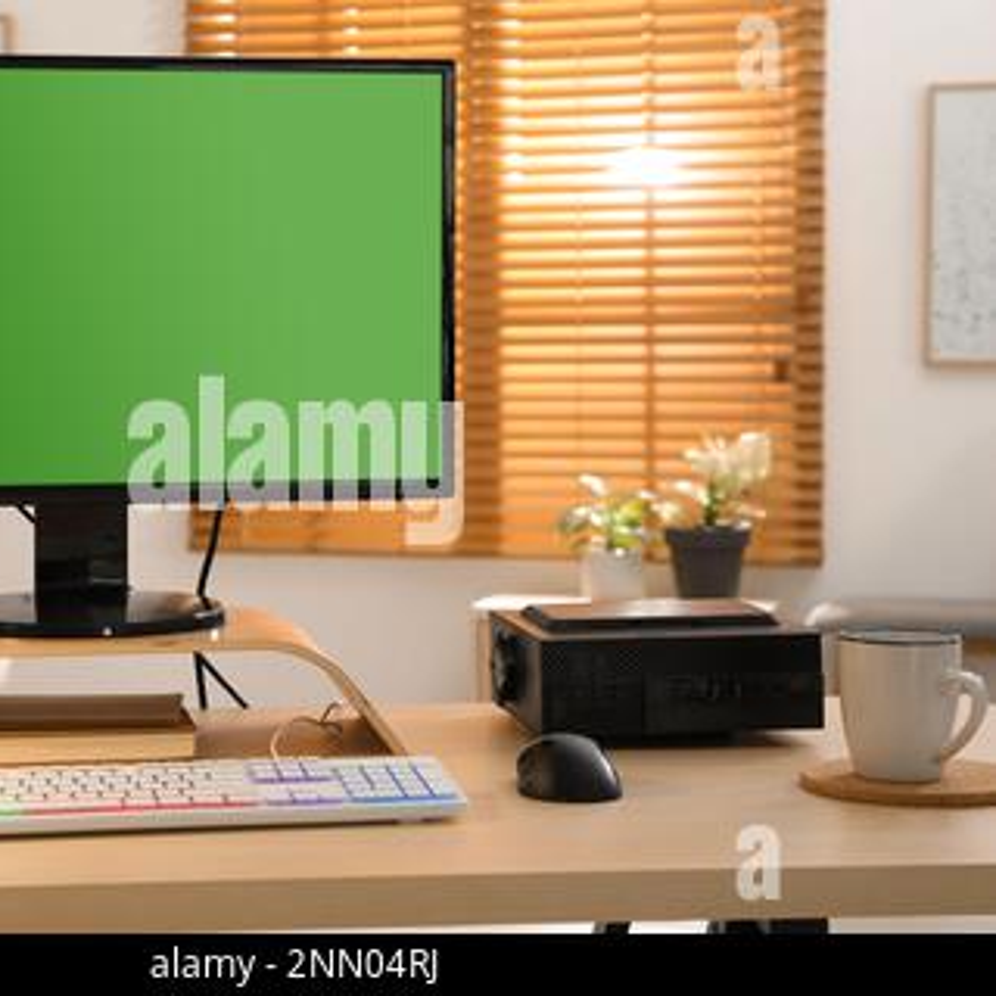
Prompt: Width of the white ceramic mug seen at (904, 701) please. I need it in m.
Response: 0.10 m

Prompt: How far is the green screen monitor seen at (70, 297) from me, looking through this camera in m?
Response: 2.43 m

